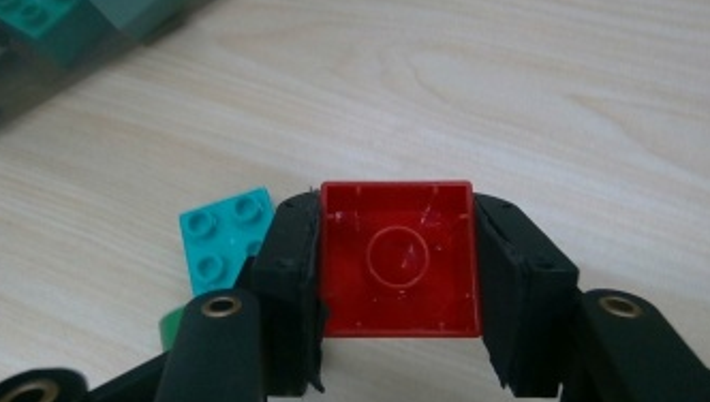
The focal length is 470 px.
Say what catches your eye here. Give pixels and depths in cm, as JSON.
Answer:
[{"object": "turquoise studded brick", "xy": [223, 236], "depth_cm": 15.4}, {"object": "pale wooden counter", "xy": [595, 80], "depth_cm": 19.2}, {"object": "red square plastic building brick", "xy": [398, 259], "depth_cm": 9.6}]

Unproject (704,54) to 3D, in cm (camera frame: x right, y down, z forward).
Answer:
(14.7, -6.2, 19.4)

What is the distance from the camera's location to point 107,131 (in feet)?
0.648

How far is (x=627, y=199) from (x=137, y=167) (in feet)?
0.625

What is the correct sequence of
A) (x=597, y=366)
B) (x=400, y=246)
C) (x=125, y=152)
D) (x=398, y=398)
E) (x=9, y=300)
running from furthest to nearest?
(x=125, y=152) → (x=9, y=300) → (x=398, y=398) → (x=400, y=246) → (x=597, y=366)

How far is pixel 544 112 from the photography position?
0.188 m

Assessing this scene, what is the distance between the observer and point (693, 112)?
7.21 inches

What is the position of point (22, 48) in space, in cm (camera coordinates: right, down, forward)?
(-15.1, -6.9, 20.9)

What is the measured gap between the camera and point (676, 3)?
20.6 cm

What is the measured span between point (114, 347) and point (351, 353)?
83 mm

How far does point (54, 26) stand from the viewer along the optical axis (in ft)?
0.632

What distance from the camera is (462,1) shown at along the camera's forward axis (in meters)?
0.214

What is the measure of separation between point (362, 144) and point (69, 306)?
0.125 metres

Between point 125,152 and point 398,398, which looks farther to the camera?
point 125,152

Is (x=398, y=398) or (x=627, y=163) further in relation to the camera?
(x=627, y=163)

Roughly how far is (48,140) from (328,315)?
17.2cm

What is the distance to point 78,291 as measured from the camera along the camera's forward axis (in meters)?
0.170

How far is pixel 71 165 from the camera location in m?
0.192
